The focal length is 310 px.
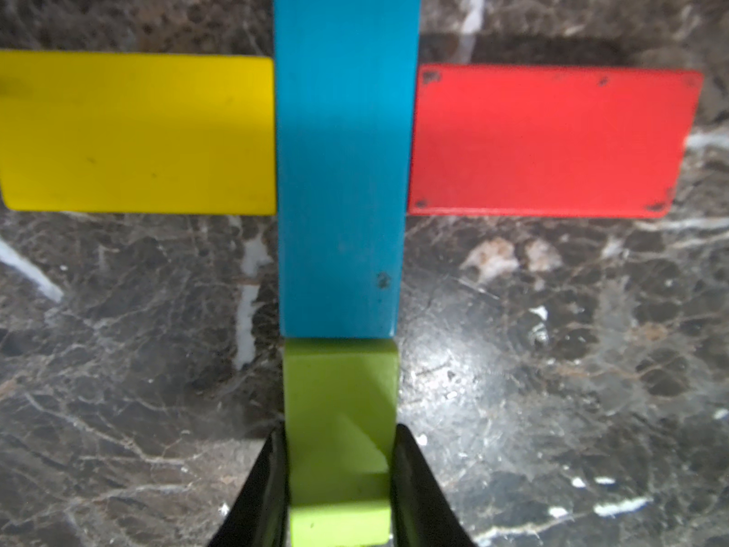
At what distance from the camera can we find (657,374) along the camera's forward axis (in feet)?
0.357

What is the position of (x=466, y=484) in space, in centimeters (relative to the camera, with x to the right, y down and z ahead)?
(3.4, 6.8, 11.2)

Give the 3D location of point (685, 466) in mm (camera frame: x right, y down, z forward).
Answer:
(110, 62, 120)

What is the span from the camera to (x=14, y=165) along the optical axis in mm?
58

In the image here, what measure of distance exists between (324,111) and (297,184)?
15 millimetres

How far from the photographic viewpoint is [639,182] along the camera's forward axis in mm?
76

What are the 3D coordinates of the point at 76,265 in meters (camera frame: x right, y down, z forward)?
(-0.081, -0.002, 0.078)

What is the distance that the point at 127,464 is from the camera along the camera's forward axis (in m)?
0.095

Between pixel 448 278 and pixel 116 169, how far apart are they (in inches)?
3.42

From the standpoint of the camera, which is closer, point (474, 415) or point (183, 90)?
point (183, 90)

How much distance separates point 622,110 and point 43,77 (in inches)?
4.79

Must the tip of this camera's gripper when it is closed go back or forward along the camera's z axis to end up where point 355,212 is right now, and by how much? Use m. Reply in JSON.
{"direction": "back", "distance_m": 0.026}

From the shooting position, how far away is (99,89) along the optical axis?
0.186 feet

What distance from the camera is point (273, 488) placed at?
71mm

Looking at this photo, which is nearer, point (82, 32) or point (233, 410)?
point (82, 32)

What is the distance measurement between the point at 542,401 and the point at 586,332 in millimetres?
25

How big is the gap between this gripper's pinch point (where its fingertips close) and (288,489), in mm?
18

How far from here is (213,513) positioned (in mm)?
104

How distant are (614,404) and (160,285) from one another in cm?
14.7

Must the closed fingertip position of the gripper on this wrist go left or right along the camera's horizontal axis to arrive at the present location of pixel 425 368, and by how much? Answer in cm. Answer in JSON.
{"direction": "right", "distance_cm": 2.9}

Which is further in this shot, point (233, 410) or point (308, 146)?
point (233, 410)

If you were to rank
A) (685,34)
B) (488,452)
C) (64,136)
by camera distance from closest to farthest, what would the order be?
1. (64,136)
2. (685,34)
3. (488,452)

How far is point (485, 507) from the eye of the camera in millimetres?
116

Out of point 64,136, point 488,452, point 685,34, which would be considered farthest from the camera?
point 488,452

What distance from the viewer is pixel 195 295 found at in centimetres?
8.4

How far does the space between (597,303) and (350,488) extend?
8.8 cm

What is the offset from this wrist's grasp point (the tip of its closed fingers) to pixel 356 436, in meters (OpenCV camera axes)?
(0.008, -0.007, -0.013)
